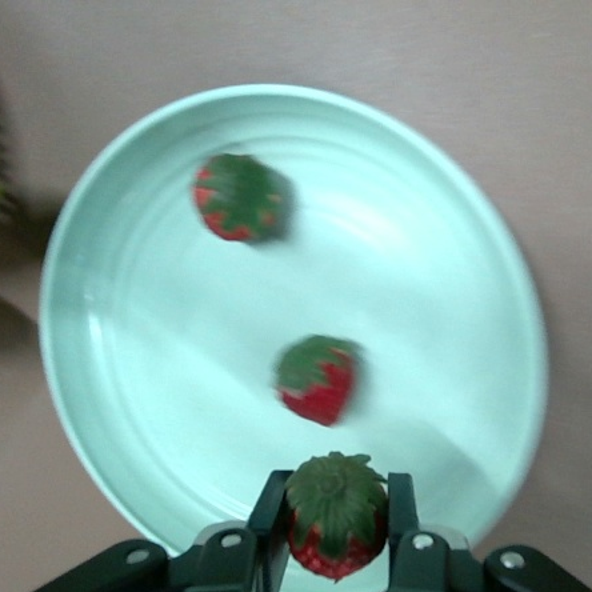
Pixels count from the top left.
Is the plate near 168,320 positioned nearer to the camera than the strawberry near 336,494, or farther away from it? Answer with closer or farther. Answer in JSON.
=> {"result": "farther"}
Is a finger opening of 5.4cm too small for the strawberry near 336,494? Answer in JSON.
=> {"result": false}
left or right: which way should the plate near 168,320 move to be centred horizontally in the shot? Answer in JSON.
=> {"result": "right"}
Which way must the strawberry near 336,494 move to reach the plate near 168,320, left or right? Answer in JSON.
=> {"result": "left"}
